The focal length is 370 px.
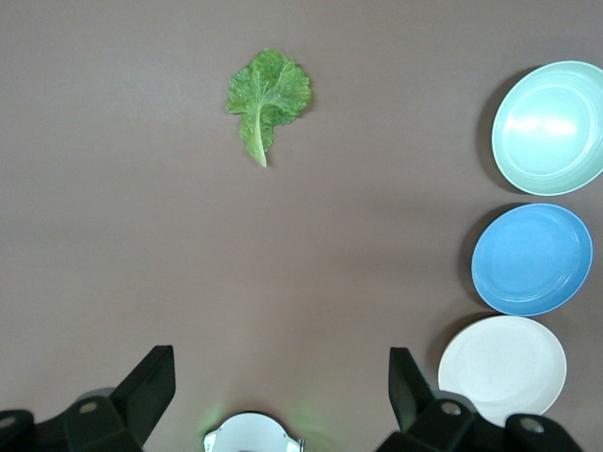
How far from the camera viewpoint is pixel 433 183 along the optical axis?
59.9 cm

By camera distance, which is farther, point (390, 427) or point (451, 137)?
point (390, 427)

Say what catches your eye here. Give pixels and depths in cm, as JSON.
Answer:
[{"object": "plates", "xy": [548, 128], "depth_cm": 56.6}]

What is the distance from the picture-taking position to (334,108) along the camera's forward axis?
574 mm

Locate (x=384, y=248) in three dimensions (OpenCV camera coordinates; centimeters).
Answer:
(13.8, 3.1, 62.7)

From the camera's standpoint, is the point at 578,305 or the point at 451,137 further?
the point at 578,305

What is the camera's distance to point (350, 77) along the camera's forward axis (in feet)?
1.845

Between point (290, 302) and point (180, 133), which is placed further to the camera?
point (290, 302)

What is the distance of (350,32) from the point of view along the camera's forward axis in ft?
1.795

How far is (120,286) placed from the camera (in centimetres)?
65.1

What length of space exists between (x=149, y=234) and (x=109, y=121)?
0.195m

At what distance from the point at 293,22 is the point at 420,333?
1.851ft

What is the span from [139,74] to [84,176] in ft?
0.632

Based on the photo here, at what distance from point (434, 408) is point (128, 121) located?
61.7 cm

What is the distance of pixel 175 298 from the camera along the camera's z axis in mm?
655

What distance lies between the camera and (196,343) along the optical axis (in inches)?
26.61

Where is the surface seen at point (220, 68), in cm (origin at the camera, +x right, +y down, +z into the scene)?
(-12.9, -25.0, 56.2)

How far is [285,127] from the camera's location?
58.2cm
